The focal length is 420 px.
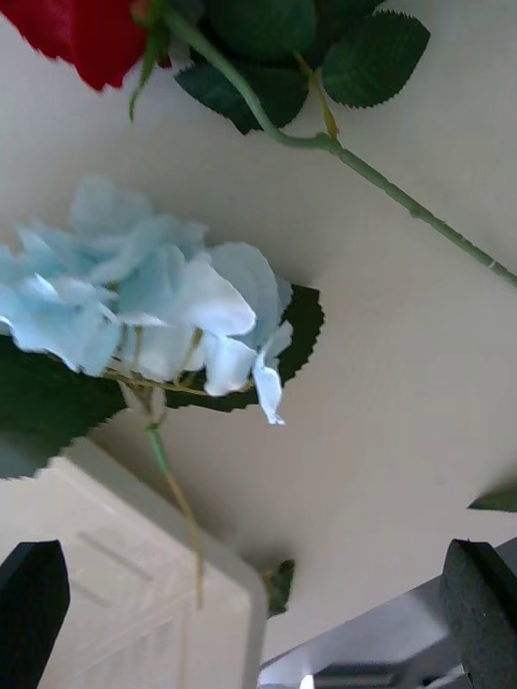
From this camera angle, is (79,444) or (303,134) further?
(79,444)

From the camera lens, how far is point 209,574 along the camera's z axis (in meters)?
0.289

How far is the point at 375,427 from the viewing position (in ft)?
0.971

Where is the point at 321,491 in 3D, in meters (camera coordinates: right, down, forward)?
(0.049, 0.111, 0.319)

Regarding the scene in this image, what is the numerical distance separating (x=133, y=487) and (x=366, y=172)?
222mm

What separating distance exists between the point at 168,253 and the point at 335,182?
0.107m

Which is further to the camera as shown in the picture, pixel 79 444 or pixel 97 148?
pixel 79 444

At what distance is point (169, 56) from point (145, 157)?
45 mm

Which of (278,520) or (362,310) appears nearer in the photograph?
(362,310)

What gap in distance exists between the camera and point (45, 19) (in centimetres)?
13.3

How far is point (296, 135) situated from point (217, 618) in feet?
1.061

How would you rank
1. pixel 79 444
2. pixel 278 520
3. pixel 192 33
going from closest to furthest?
pixel 192 33 < pixel 79 444 < pixel 278 520

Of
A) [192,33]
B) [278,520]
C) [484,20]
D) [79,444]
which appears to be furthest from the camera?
[278,520]

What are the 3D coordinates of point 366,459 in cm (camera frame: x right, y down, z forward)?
(8.1, 8.4, 30.9)

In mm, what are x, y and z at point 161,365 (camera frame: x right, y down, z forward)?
(-40, 9, 178)

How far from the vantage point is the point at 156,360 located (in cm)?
17.6

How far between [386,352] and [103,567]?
10.52 inches

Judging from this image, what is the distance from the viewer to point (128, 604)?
345 millimetres

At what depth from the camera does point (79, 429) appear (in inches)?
6.78

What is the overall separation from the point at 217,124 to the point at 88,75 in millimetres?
75

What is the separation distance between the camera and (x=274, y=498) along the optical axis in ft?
1.043

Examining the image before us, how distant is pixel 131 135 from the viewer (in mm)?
204

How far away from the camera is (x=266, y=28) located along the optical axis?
0.143 meters
